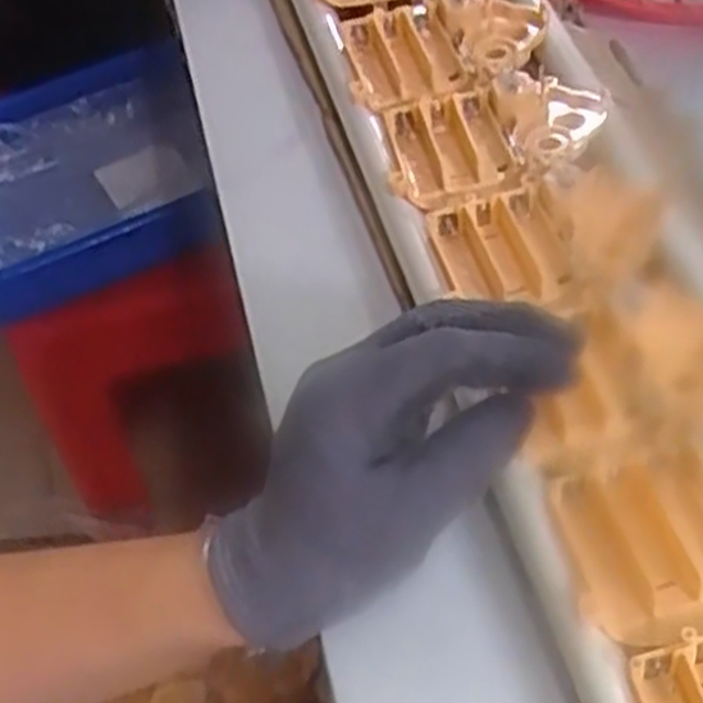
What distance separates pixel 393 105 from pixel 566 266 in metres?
0.138

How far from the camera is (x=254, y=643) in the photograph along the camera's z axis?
343 millimetres

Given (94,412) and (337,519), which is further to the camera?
(94,412)

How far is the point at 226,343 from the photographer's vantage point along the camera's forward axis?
2.904 feet

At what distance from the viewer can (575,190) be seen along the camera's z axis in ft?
1.422

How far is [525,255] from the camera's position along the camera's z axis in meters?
0.430

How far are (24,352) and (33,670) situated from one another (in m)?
0.651

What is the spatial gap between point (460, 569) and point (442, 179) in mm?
194

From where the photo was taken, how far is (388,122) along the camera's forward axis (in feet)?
1.655

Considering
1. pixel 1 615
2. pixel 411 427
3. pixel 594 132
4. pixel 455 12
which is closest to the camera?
pixel 411 427

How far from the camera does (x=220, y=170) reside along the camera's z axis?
533 mm

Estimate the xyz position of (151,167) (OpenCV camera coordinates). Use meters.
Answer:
(-0.189, -0.173, 1.041)

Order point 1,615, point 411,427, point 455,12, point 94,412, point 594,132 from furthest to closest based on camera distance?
point 94,412
point 455,12
point 594,132
point 1,615
point 411,427

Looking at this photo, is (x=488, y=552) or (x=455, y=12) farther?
(x=455, y=12)

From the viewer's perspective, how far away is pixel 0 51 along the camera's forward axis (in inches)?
43.31

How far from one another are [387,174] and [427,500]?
0.651 ft

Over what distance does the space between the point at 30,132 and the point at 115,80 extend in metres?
0.096

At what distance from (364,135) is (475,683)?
276 mm

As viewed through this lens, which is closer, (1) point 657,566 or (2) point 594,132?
(1) point 657,566

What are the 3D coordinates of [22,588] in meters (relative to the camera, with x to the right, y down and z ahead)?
(-0.113, 0.083, 0.358)

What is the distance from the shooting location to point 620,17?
56.7cm

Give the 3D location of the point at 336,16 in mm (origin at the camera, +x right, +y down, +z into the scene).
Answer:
(-6, -171, 556)

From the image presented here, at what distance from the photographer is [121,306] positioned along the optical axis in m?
0.913
